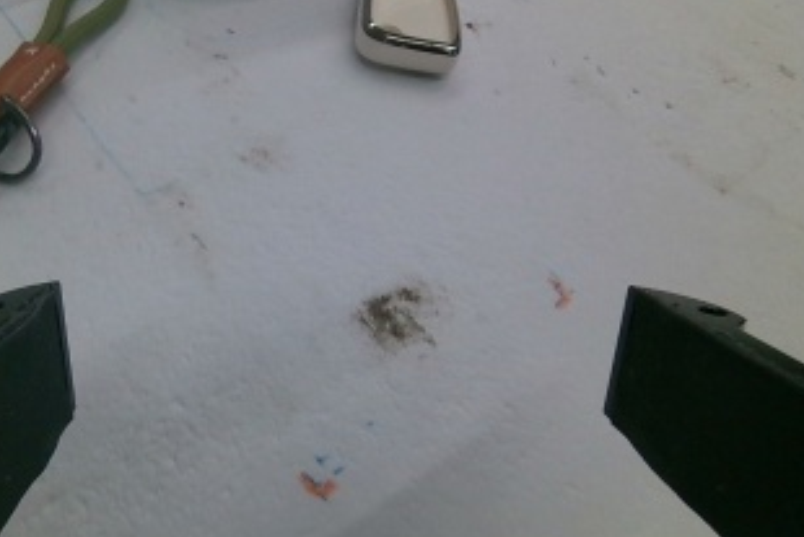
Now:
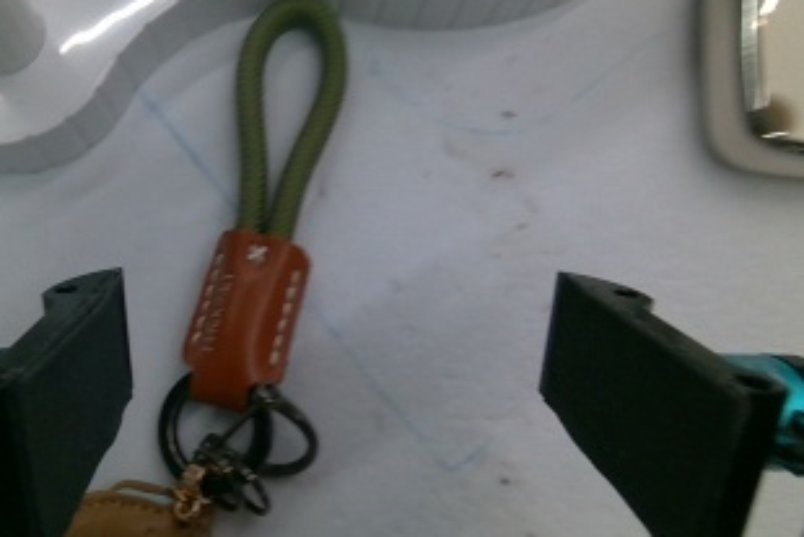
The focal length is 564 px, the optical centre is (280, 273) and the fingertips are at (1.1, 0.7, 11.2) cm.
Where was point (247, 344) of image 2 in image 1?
[7, 83]
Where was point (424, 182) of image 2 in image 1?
[167, 56]
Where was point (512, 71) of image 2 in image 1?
[238, 14]
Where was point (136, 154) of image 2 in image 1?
out of view
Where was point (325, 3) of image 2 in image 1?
out of view
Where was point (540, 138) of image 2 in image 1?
[249, 44]
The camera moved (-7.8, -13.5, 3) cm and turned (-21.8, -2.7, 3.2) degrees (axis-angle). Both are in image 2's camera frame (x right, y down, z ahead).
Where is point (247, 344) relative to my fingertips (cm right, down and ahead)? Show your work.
Match in image 1: (7, 83)
Lens distortion: small
Corrected for the turn = (7, 83) rotated by (21.8, 2.7, -3.2) degrees = (-38, -177)
Parallax in y = -177 − 344 = -521 px
Pixels from centre = -177 − 273 = -450 px
Depth = (focal length × move down − pixels from centre × move ahead) ÷ parallax = (564 × (-13.5) − (-450) × 3) ÷ (-521) = (-7614 − (-1350)) ÷ (-521) = -6264 ÷ (-521) = 12.0 cm
Right of the camera = (x − centre x) × depth ÷ focal length = (247 − 280) × 12.0 ÷ 564 = -0.7 cm
Down from the camera = (y − centre y) × depth ÷ focal length = (344 − 273) × 12.0 ÷ 564 = 1.5 cm
From the fingertips = (right, down, depth) − fingertips = (-0.7, 1.5, 12.0) − (1.1, 0.7, 11.2) = (-1.8, 0.8, 0.8) cm
Between the fingers? maybe
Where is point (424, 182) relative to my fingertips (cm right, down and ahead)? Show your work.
Match in image 1: (167, 56)
Lens distortion: small
Corrected for the turn = (167, 56) rotated by (21.8, 2.7, -3.2) degrees = (146, -237)
Parallax in y = -237 − 182 = -419 px
Pixels from centre = -237 − 273 = -510 px
Depth = (focal length × move down − pixels from centre × move ahead) ÷ parallax = (564 × (-13.5) − (-510) × 3) ÷ (-419) = (-7614 − (-1530)) ÷ (-419) = -6084 ÷ (-419) = 14.5 cm
Right of the camera = (x − centre x) × depth ÷ focal length = (424 − 280) × 14.5 ÷ 564 = 3.7 cm
Down from the camera = (y − centre y) × depth ÷ focal length = (182 − 273) × 14.5 ÷ 564 = -2.3 cm
From the fingertips = (right, down, depth) − fingertips = (3.7, -2.3, 14.5) − (1.1, 0.7, 11.2) = (2.6, -3.0, 3.3) cm
Between the fingers? no
